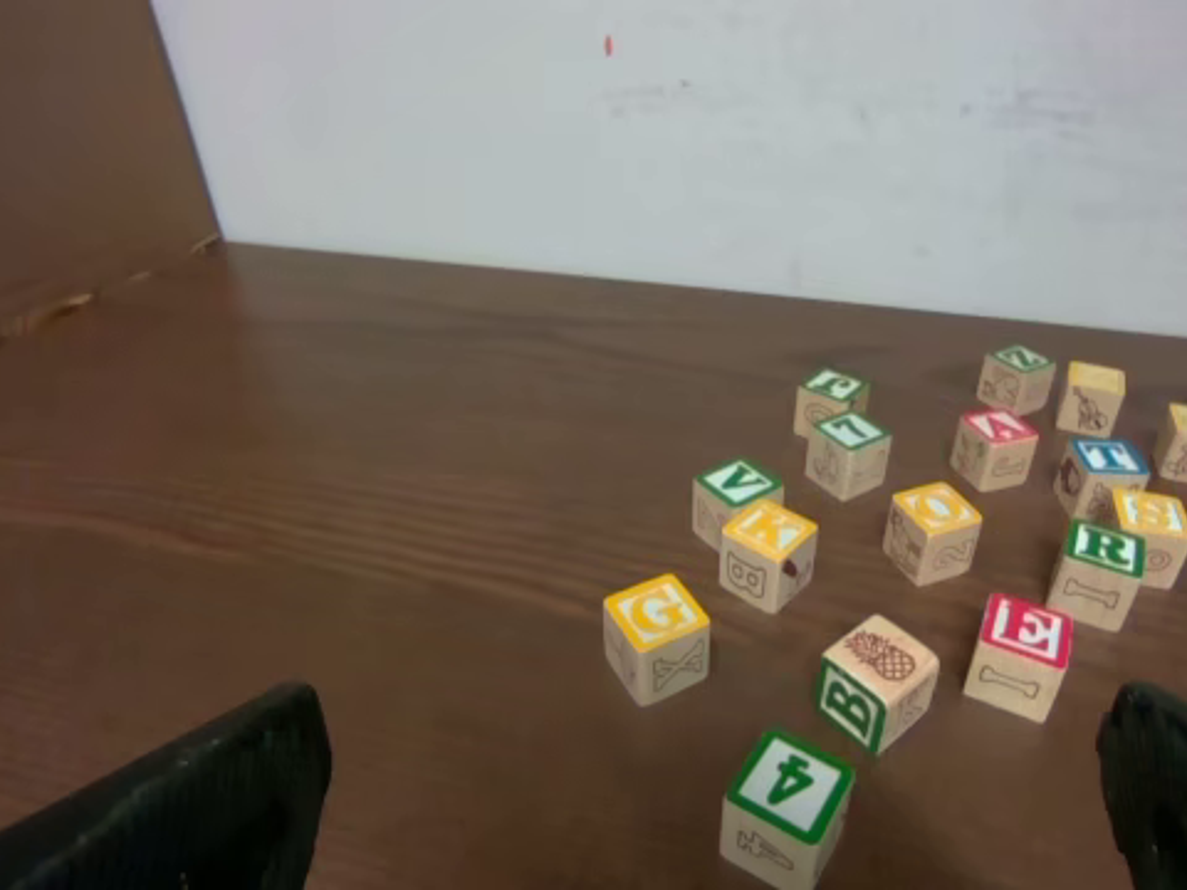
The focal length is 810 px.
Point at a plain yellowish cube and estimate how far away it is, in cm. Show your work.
Location: (935, 520)
Edges: (922, 585), (942, 483)
Size in the image = √((942 - 922)² + (585 - 483)²) = 104 px
True size ≈ 4.6 cm
Distance from the camera = focal length · true size / size in the image = 810 · 4.6 / 104 = 35.8 cm
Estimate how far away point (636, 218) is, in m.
0.61
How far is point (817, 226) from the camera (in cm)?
58.4
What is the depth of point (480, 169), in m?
0.61
